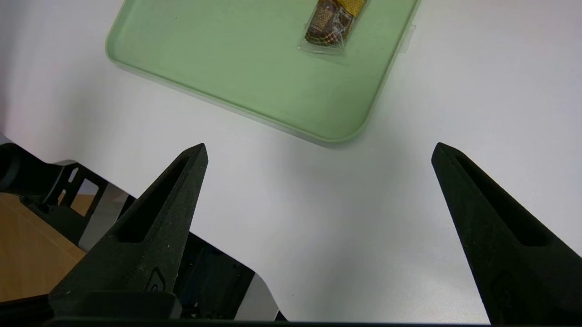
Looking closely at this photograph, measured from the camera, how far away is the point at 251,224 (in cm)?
29.9

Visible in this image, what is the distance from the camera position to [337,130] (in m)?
0.287

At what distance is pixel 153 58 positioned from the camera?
38.4 cm

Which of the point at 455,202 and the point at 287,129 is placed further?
the point at 287,129

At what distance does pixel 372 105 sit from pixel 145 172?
0.273 metres

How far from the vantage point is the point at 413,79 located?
0.900ft

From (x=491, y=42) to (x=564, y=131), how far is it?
94 mm

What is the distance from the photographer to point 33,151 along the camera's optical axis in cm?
43.2

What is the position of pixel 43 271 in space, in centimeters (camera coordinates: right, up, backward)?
(-119.6, -51.1, -139.8)

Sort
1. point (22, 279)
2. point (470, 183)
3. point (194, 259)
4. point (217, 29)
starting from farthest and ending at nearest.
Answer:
point (22, 279) > point (194, 259) > point (217, 29) > point (470, 183)

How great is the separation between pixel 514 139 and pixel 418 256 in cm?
12.4

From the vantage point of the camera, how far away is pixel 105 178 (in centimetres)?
37.6

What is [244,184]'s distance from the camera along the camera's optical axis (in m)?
0.310

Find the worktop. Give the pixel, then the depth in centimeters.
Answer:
(336, 227), 27.2 centimeters

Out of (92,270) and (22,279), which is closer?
(92,270)

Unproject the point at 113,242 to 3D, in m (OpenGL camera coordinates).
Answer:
(-0.042, -0.018, -0.069)

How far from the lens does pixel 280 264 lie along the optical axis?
0.282m

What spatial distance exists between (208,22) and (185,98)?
0.330ft
